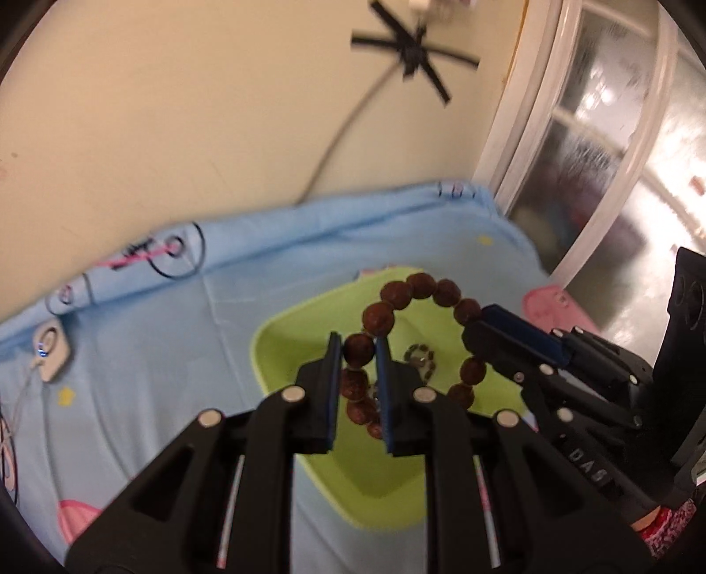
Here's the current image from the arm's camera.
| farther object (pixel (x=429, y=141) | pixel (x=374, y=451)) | pixel (x=429, y=141) |
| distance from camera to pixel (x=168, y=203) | 23.8 cm |
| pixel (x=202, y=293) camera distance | 25.7 cm |
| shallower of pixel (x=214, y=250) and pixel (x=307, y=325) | pixel (x=307, y=325) |
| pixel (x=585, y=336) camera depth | 13.3 cm |
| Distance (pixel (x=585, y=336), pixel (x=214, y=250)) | 34.9 cm |
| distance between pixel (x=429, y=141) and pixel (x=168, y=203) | 38.1 cm |
